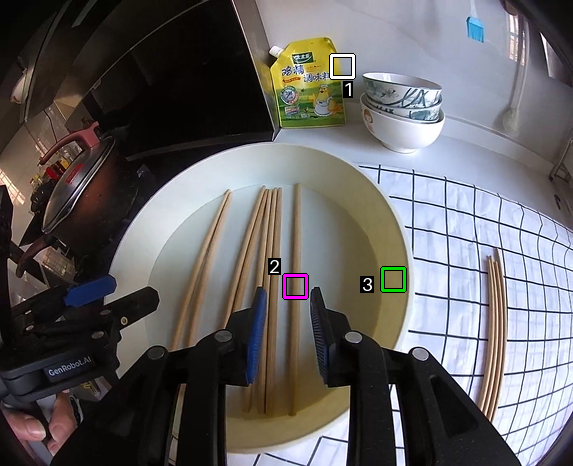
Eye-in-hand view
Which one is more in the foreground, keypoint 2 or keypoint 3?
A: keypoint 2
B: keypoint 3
B
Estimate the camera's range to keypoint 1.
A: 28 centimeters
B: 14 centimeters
A
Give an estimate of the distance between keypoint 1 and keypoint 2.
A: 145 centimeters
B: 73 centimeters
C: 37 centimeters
C
